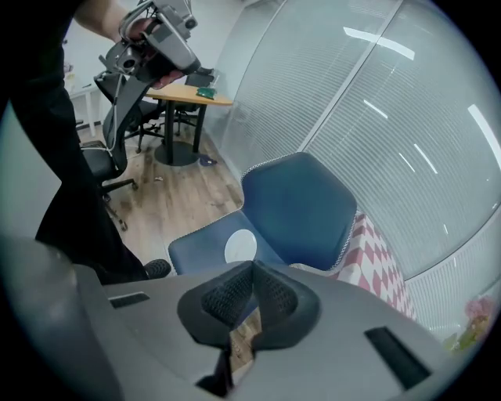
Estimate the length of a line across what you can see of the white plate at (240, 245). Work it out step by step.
Physical size ≈ 13.3 cm
Opposite edges: (225, 246), (256, 246)
Apparent size = 256 − 225 = 31 px
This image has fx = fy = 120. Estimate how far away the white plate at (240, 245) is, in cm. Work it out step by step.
Distance from the camera = focal length × physical size ÷ apparent size = 120 × 13.3 ÷ 31 = 51.5 cm
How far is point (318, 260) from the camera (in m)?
0.383
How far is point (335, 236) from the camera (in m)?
0.355
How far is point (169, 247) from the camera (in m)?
0.391
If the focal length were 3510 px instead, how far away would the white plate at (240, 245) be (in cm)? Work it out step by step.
Distance from the camera = focal length × physical size ÷ apparent size = 3510 × 13.3 ÷ 31 = 1505.9 cm
